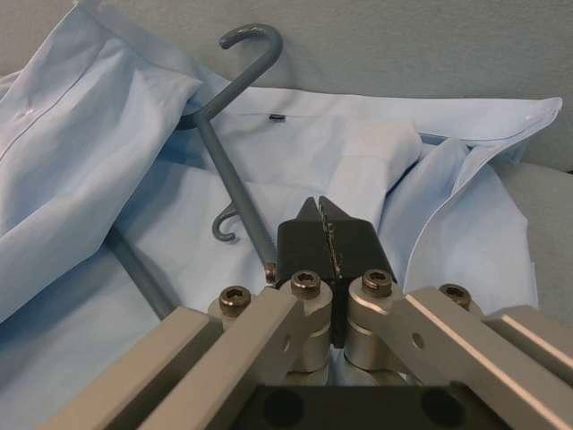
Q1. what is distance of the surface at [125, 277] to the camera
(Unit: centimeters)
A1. 21.0 cm

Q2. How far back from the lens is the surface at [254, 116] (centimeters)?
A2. 29.4 cm

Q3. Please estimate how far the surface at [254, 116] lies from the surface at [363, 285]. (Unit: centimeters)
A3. 20.7 cm

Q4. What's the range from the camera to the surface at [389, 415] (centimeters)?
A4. 6.9 cm

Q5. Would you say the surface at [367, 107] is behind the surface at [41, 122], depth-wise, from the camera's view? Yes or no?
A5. yes

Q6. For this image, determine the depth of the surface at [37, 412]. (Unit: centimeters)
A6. 16.6 cm

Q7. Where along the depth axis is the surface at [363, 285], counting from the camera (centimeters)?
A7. 12.6 cm

